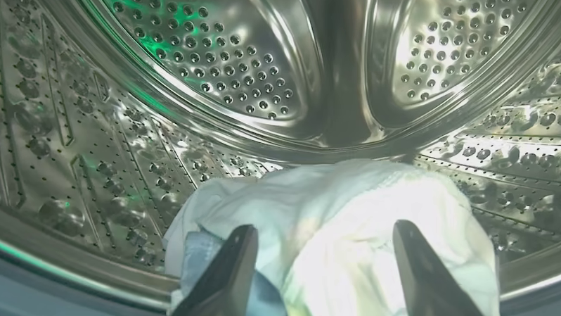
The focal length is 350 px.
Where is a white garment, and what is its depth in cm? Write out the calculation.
Pixel: (311, 198)
Edges: (306, 308), (427, 171)
Apparent size = √((427 − 306)² + (308 − 171)²) = 183 px
Actual size ≈ 6.9 cm
Distance from the camera = focal length × actual size / apparent size = 350 × 6.9 / 183 = 13.2 cm
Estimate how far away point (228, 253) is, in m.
0.091
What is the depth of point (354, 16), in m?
0.335
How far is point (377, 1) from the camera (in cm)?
32.6
